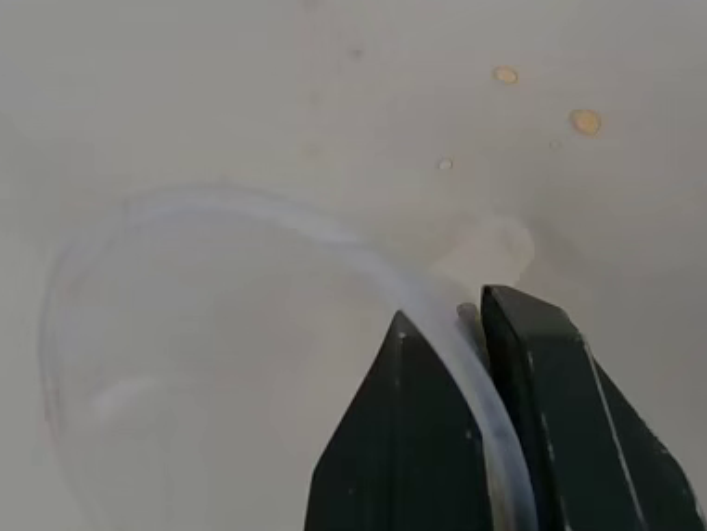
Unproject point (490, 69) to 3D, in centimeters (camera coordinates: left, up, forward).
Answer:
(-2.5, 3.5, 13.0)

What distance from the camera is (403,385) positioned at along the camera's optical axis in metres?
0.070

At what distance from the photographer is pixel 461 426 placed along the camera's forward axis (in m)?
0.066

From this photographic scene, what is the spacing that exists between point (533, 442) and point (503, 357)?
0.011 metres

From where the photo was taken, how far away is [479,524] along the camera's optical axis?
0.192 ft

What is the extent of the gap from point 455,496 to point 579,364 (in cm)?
1.9

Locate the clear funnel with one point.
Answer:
(193,426)

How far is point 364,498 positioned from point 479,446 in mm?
11

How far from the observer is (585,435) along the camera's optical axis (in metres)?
0.062

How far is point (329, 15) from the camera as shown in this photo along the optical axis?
0.141 meters

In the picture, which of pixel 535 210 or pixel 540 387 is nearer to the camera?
pixel 540 387

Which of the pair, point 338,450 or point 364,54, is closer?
point 338,450

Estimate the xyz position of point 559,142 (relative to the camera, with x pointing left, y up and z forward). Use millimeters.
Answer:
(-36, 22, 126)

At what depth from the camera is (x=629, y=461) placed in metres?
0.062

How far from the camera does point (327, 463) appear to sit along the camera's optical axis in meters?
0.067

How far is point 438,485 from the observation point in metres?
0.061
